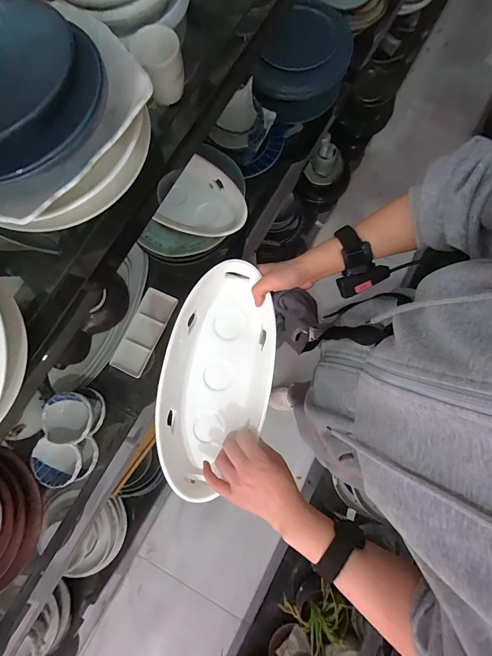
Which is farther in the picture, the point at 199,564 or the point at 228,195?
the point at 199,564

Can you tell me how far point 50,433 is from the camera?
64.0cm

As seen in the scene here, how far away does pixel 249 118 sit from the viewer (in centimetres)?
72.1

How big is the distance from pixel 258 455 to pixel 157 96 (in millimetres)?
533

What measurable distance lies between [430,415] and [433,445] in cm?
2.1

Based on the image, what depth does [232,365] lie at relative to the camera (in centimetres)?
46.6

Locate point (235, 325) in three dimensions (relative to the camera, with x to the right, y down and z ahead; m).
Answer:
(-0.016, -0.003, 0.465)

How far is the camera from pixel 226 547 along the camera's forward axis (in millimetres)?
1312

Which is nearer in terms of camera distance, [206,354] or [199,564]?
[206,354]

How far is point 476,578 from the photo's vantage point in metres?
0.176

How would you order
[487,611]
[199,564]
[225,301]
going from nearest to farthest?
[487,611] → [225,301] → [199,564]

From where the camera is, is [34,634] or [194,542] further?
[194,542]

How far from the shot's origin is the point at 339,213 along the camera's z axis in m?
1.403

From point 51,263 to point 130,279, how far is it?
0.659 feet

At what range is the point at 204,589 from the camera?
1195 millimetres

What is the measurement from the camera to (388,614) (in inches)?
12.29

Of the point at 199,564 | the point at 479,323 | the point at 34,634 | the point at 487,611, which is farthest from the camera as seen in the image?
the point at 199,564

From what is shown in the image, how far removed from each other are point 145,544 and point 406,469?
1332mm

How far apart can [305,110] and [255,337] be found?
661 mm

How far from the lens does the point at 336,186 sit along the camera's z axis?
1.302 meters

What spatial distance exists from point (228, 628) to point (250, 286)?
4.544ft

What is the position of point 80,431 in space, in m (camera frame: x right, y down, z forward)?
(-0.354, 0.222, 0.654)

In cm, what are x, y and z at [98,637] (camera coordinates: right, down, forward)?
(-55.6, 117.1, 116.2)
